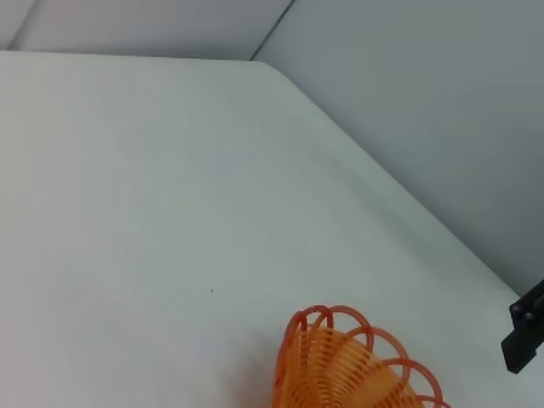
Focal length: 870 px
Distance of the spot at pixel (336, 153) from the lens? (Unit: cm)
83.8 cm
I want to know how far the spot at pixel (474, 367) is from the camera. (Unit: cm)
65.8 cm
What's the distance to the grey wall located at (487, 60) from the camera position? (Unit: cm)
82.5 cm
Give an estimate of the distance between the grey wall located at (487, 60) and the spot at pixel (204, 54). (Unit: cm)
26.6 cm
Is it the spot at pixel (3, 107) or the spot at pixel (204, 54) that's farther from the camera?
the spot at pixel (204, 54)
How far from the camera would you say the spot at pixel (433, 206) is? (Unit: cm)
88.1 cm
